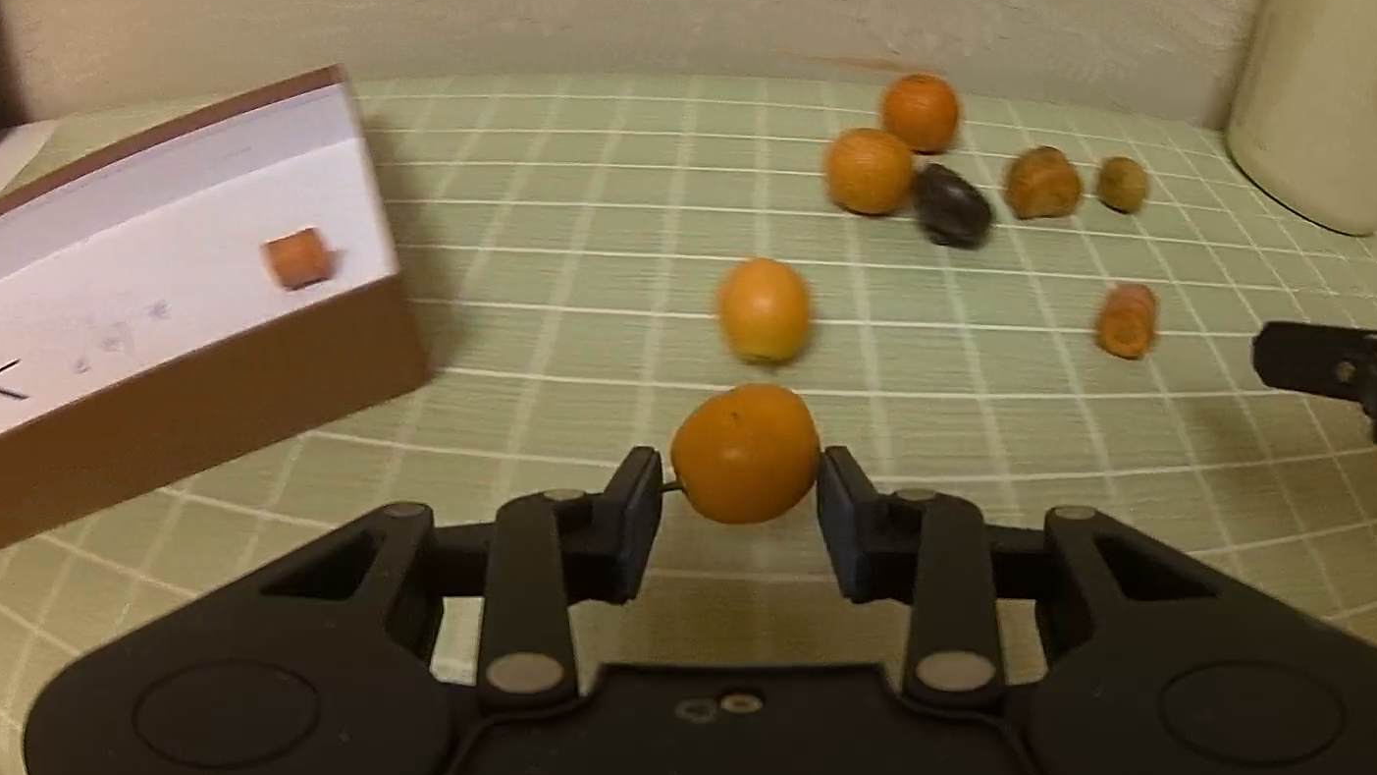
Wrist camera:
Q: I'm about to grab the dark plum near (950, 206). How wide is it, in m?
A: 0.039
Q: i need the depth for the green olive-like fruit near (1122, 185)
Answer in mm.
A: 327
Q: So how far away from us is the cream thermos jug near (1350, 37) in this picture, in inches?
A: 11.2
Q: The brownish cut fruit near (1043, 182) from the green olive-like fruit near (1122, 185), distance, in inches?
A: 2.1
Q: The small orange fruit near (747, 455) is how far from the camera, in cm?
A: 14.3
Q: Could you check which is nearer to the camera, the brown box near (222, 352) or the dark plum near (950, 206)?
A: brown box
